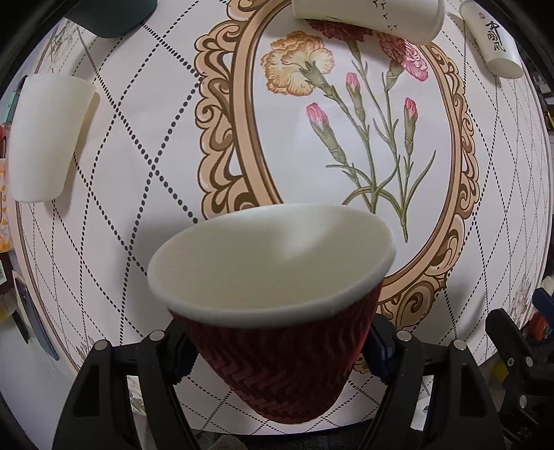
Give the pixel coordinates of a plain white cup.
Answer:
[48,138]

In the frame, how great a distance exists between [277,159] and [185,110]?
0.071m

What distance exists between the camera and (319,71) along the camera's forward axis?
10.5cm

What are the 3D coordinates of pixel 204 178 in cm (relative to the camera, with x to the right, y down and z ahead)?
(-4.6, -3.5, 12.3)

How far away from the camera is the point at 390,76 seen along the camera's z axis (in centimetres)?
10.4

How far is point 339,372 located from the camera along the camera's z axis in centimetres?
6.7

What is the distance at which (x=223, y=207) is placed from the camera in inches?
5.01

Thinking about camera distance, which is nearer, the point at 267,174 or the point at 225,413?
the point at 267,174

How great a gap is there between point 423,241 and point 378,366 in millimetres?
106

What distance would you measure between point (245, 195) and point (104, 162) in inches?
4.88

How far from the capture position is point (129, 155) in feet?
0.390

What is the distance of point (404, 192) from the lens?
12.4 cm

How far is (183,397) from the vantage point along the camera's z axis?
0.588 ft

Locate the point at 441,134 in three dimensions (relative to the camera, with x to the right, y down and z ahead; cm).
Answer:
(12.4, -7.6, 11.3)

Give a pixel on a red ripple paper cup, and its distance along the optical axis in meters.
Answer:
(277, 360), 0.055 meters

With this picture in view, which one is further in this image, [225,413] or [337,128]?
[225,413]

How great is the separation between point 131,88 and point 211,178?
4.29 inches

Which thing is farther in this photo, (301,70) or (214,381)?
(214,381)

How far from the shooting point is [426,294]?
143mm
